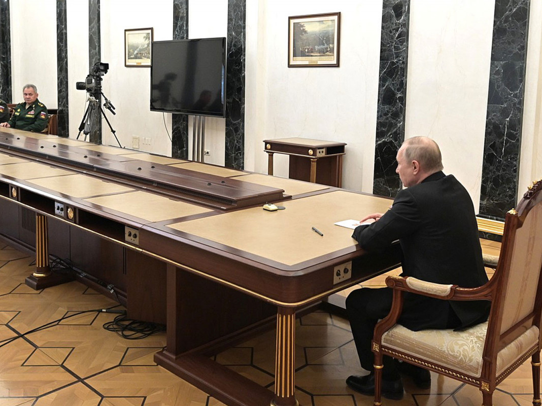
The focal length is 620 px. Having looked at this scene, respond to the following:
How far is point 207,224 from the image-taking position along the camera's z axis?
2629mm

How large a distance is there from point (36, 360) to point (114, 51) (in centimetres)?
669

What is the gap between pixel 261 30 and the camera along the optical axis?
678 cm

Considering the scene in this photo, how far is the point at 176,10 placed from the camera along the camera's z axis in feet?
25.4

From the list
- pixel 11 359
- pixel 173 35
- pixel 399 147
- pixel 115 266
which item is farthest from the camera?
pixel 173 35

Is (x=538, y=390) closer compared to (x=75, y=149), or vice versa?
(x=538, y=390)

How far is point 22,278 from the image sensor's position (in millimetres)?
4082

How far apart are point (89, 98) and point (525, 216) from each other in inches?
289

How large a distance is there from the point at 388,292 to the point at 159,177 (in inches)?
63.3

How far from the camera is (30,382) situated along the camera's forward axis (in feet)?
8.78

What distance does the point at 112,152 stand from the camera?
480cm

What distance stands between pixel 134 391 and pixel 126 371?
0.20 m

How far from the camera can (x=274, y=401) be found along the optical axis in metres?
2.31

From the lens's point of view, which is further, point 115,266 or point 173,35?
point 173,35

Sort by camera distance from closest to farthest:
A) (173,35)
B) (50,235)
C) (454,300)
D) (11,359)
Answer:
1. (454,300)
2. (11,359)
3. (50,235)
4. (173,35)

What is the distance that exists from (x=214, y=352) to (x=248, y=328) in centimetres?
25

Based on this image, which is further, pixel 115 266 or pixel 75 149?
pixel 75 149

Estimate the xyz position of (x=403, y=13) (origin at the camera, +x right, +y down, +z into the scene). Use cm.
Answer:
(118, -169, 553)

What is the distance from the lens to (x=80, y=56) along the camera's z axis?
366 inches

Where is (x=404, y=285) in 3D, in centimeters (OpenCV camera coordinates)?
(49, 30, 227)

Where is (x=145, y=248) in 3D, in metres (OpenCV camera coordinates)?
(-0.52, 0.19, 2.56)

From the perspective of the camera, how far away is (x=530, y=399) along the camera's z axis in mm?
2625

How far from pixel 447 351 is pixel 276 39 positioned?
16.7 ft
